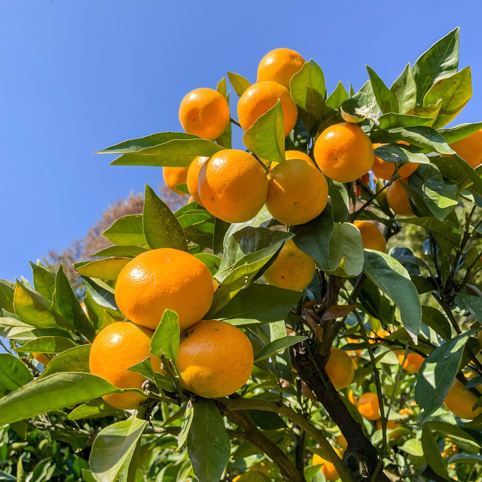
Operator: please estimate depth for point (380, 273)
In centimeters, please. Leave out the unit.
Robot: 46.0
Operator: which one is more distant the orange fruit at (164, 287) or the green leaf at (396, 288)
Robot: green leaf
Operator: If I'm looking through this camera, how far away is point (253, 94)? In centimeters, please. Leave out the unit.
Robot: 51.9
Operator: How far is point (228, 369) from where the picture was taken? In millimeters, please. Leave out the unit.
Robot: 370
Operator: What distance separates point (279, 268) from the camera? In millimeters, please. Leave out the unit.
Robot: 489
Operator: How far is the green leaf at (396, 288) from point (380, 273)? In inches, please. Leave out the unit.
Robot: 0.9
